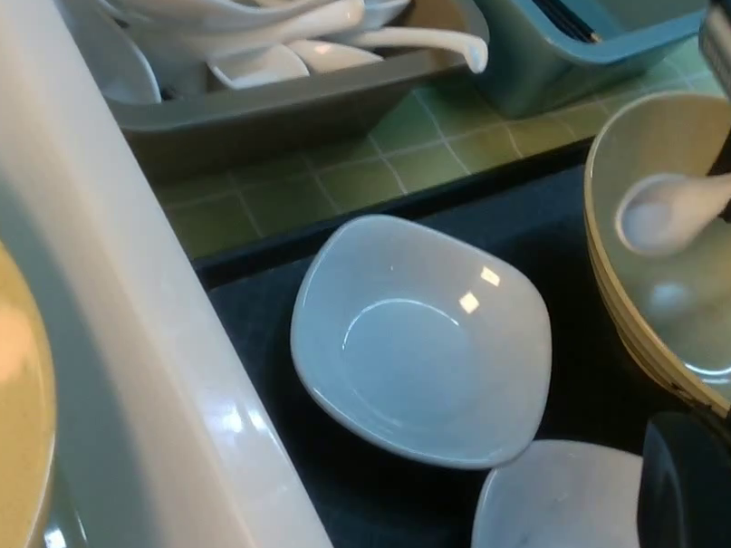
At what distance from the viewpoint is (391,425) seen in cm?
38.5

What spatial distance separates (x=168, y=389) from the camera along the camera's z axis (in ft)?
0.775

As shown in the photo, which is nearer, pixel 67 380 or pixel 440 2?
pixel 67 380

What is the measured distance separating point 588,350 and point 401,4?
0.728ft

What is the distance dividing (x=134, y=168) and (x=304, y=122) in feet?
0.585

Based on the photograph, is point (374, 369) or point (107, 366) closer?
point (107, 366)

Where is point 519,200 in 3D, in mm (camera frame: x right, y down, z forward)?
(95, -45, 500)

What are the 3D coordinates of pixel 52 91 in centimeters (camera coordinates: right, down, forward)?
(-10.0, -5.9, 27.0)

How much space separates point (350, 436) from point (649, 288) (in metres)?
0.208

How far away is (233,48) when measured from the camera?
0.429m

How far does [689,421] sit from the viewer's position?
0.106 meters

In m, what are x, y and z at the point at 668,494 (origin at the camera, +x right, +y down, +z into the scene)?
(0.038, 0.028, 0.101)

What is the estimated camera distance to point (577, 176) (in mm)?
526

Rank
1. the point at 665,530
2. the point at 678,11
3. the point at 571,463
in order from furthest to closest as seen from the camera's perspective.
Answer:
the point at 678,11 → the point at 571,463 → the point at 665,530

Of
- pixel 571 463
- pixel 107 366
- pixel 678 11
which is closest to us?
pixel 107 366

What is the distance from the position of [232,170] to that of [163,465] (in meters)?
0.241

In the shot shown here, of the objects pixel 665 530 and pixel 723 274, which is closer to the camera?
pixel 665 530

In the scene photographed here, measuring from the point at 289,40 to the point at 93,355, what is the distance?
0.228 meters

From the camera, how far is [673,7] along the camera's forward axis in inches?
23.69

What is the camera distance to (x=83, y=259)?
0.866ft

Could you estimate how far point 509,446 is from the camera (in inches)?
14.64

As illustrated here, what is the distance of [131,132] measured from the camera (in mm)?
342
